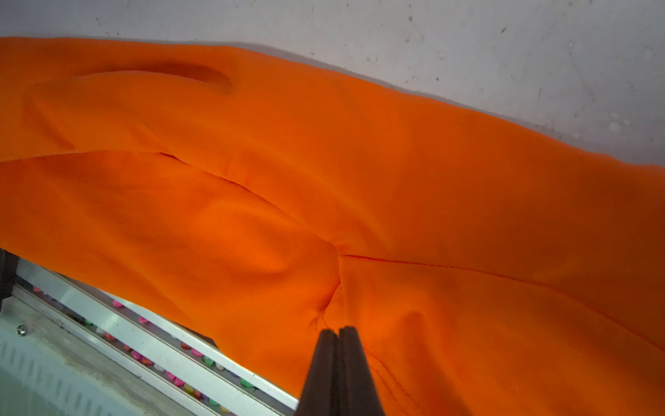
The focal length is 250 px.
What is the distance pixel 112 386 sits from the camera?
0.22 m

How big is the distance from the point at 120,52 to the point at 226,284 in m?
0.17

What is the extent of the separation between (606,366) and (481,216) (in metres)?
0.09

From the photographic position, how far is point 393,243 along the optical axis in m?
0.14

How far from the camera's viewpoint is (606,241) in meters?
0.13

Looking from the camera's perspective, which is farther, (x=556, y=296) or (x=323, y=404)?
(x=556, y=296)

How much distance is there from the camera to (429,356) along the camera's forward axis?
144mm

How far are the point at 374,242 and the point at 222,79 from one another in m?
0.13

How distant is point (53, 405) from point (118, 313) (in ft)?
0.36

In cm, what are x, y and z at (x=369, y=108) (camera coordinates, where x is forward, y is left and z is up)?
(14.3, -2.2, 5.4)

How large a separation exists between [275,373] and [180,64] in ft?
0.65

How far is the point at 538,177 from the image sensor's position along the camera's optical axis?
0.13 m

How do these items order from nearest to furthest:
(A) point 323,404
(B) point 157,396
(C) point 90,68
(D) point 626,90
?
(A) point 323,404, (D) point 626,90, (C) point 90,68, (B) point 157,396

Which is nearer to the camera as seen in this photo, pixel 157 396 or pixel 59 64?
pixel 59 64

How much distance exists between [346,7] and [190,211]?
0.518ft

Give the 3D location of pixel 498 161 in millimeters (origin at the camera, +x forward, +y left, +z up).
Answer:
(136, -91, 24)

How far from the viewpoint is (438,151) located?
0.14 m

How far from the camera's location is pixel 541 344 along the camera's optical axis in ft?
0.44

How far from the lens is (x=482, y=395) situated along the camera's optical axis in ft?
0.46

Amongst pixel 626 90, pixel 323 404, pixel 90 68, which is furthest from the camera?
pixel 90 68

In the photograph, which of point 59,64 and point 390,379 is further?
point 59,64

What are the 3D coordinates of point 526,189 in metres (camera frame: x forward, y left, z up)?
(0.134, -0.105, 0.009)

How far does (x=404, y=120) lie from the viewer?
14.2cm
